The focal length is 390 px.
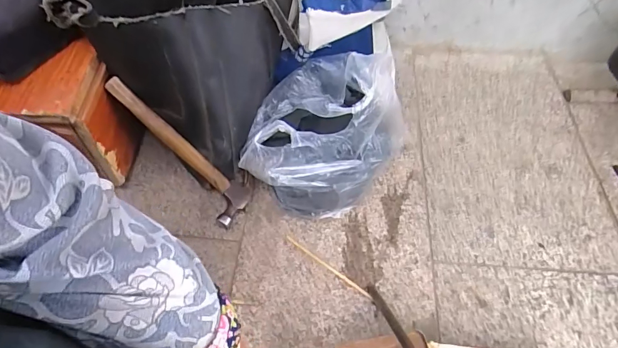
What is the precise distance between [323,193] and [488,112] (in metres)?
0.412

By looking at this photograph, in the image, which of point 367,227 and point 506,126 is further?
point 506,126

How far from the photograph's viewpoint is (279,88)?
680mm

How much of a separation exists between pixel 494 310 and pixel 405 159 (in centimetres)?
29.2

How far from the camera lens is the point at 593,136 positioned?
29.01 inches

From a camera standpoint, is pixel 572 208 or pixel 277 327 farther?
pixel 572 208

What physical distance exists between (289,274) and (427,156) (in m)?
0.336

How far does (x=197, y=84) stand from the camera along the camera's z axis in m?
0.577

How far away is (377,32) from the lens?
639mm

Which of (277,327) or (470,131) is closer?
(277,327)

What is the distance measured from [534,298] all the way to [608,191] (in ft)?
0.829

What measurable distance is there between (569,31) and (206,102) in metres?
0.757

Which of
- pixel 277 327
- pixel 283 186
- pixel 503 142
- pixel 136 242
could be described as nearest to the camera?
pixel 136 242

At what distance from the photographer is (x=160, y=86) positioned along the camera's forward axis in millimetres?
588

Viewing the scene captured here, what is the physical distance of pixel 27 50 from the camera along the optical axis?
56.6 centimetres

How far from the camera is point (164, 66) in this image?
21.70 inches

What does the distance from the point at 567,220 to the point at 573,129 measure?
21.2 centimetres

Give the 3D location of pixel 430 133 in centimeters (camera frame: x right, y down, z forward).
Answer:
(23.4, -7.8, 75.8)

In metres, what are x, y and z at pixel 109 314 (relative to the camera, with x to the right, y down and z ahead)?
(-0.121, 0.085, 0.238)

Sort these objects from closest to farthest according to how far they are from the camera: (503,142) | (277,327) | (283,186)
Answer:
(277,327), (283,186), (503,142)

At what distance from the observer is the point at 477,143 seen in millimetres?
738

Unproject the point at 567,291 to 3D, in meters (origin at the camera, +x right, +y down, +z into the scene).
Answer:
(0.375, 0.171, 0.568)

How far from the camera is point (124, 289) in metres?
0.237
